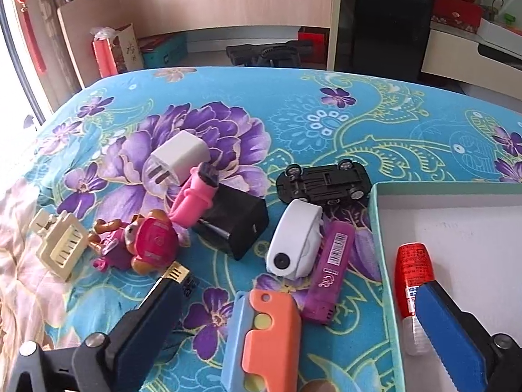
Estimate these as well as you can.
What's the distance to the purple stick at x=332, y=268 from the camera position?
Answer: The distance between the lens and the purple stick at x=332, y=268 is 18.3cm.
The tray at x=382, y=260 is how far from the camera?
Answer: The camera is separated from the tray at x=382, y=260 by 16.5cm.
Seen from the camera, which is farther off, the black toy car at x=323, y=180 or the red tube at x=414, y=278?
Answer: Between the black toy car at x=323, y=180 and the red tube at x=414, y=278, the greater distance from the camera belongs to the black toy car.
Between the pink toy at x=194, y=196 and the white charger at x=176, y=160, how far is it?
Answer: distance from the white charger at x=176, y=160 to the pink toy at x=194, y=196 is roughly 7.7cm
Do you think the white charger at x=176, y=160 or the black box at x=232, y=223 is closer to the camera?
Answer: Out of the white charger at x=176, y=160 and the black box at x=232, y=223, closest to the camera is the black box.
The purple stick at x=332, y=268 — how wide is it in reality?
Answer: A grasp on the purple stick at x=332, y=268 requires a jaw opening of about 2.1cm.
